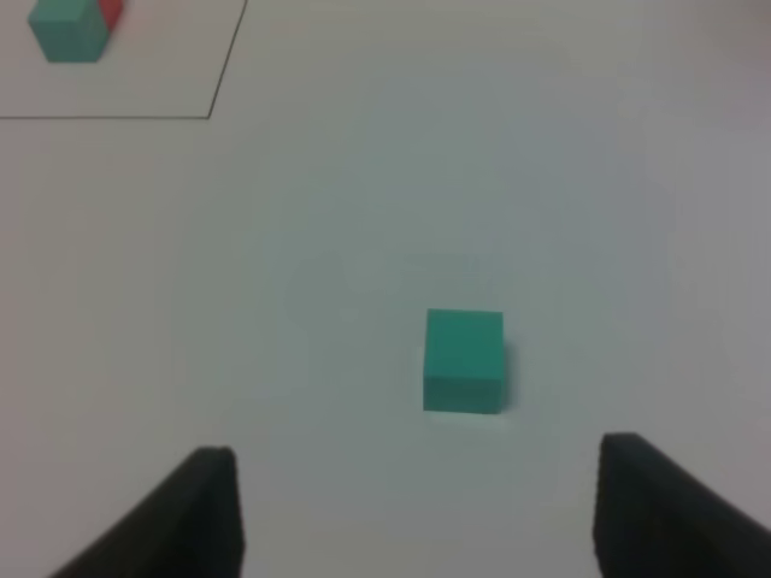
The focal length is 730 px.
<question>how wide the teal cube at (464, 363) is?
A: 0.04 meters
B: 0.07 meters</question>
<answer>A</answer>
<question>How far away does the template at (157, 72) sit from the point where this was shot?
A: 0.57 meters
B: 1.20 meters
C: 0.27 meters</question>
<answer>A</answer>
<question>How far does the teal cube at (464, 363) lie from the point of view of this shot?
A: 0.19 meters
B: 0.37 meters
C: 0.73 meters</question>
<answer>B</answer>
